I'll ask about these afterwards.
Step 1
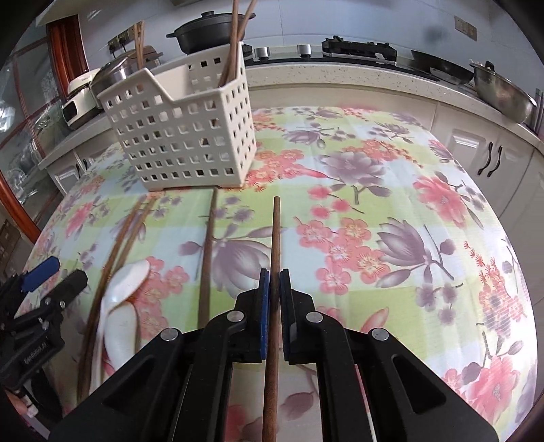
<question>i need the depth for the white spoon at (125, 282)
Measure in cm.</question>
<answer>Approximately 13.7 cm</answer>
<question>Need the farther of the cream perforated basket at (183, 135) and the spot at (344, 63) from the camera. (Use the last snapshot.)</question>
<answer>The spot at (344, 63)</answer>
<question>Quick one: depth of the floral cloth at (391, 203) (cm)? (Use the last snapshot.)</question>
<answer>Approximately 18.6 cm</answer>
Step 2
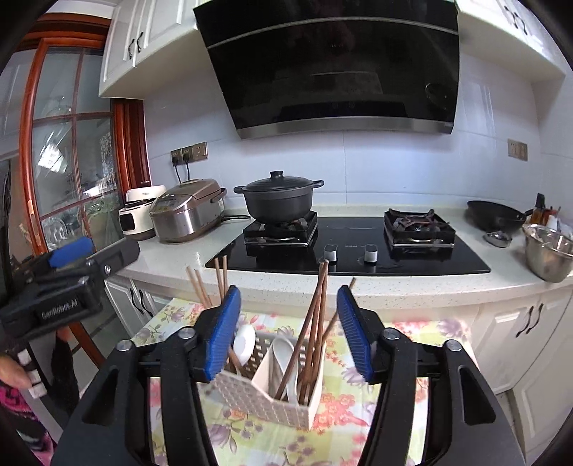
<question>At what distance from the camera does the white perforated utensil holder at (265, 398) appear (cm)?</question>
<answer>Approximately 22.0 cm</answer>
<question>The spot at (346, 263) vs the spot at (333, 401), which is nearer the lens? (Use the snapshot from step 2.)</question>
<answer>The spot at (333, 401)</answer>
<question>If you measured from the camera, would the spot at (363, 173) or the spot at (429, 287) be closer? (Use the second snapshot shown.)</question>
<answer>The spot at (429, 287)</answer>
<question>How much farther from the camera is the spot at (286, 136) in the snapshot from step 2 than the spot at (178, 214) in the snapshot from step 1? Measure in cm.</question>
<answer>71.1 cm</answer>
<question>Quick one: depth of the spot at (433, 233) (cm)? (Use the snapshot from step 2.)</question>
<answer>Approximately 56.0 cm</answer>
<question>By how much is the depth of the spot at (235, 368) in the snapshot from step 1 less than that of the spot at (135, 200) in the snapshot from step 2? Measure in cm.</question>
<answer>75.4 cm</answer>
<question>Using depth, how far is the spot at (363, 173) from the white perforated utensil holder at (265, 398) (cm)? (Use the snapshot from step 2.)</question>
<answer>Approximately 90.0 cm</answer>
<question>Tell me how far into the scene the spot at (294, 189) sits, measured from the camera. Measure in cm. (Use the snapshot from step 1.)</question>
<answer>Approximately 21.3 cm</answer>
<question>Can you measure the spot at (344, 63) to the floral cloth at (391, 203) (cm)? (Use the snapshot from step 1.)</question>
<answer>Approximately 35.6 cm</answer>
